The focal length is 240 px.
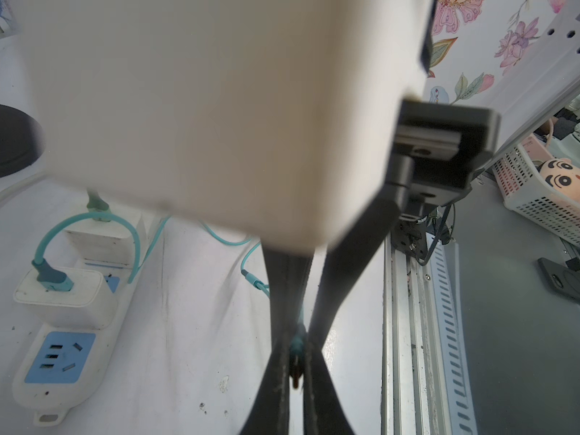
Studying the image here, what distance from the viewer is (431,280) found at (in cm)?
41.4

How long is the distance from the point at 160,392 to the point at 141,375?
0.023 meters

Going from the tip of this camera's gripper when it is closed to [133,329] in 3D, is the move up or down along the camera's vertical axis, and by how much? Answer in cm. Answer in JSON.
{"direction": "down", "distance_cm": 5.6}

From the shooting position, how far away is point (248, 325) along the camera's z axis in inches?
11.26

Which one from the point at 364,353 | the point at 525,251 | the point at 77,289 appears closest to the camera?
the point at 77,289

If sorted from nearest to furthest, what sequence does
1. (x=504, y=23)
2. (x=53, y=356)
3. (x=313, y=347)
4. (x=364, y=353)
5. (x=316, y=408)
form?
1. (x=316, y=408)
2. (x=313, y=347)
3. (x=53, y=356)
4. (x=364, y=353)
5. (x=504, y=23)

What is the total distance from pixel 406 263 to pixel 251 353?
0.293 m

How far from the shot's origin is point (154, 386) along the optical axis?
0.234m

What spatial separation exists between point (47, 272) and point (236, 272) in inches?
7.15

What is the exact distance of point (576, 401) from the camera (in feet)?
1.229

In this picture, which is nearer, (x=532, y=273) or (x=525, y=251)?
(x=532, y=273)

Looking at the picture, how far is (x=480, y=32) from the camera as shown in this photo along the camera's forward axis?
0.478 m

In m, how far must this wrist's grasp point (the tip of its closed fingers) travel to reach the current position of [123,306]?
0.218

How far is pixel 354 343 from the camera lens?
315 millimetres

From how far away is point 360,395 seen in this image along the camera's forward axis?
285 millimetres

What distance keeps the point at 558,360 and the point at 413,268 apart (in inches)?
11.25

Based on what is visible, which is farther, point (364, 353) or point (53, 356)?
point (364, 353)

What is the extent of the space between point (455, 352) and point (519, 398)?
0.106m

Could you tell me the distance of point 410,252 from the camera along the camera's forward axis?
0.424 metres

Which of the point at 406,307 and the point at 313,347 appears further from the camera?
the point at 406,307

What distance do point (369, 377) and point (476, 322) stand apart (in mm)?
232

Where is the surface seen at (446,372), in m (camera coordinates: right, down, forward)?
(0.216, 0.199, 0.332)

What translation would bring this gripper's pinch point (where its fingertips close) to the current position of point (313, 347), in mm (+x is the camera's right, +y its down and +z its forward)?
(5, -6, -11)

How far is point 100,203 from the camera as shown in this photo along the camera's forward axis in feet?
0.672

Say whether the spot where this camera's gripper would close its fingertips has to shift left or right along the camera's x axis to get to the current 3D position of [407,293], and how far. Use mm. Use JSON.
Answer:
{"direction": "right", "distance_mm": 184}

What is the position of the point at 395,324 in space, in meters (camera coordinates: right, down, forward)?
(0.152, 0.144, 0.348)

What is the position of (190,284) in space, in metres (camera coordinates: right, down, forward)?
(-0.115, 0.073, 0.291)
